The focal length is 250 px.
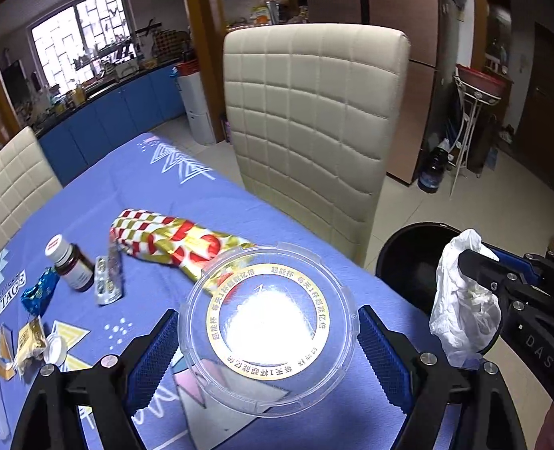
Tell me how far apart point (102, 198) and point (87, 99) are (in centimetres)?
295.3

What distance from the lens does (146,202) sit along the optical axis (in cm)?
31.7

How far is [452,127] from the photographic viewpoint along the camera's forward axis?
4.475 feet

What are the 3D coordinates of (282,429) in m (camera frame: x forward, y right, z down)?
(0.128, 0.006, 0.143)

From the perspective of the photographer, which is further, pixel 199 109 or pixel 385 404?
pixel 199 109

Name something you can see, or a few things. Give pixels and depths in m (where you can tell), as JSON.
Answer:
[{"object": "blue foil wrapper", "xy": [38, 291]}, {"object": "blister pack", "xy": [108, 279]}, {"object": "blue tablecloth", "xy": [172, 195], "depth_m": 0.319}, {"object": "clear round plastic lid", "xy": [268, 327]}, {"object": "cream quilted chair", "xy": [308, 131], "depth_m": 0.403}, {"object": "tissue", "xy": [460, 295], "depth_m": 0.122}]

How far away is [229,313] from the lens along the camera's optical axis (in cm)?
10.5

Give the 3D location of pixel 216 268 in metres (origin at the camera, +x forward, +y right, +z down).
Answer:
(0.120, -0.030, 0.022)

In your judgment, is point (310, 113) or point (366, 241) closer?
point (310, 113)

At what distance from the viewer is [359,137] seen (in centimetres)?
32.1

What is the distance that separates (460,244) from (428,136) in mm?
1444

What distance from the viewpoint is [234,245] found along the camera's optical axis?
0.768 ft

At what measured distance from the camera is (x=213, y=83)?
1677mm

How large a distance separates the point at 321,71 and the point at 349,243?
0.320m

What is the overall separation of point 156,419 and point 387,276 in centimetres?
31.8

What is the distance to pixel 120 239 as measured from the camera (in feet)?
0.793

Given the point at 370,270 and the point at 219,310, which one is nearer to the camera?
the point at 219,310

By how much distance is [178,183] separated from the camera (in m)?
0.338
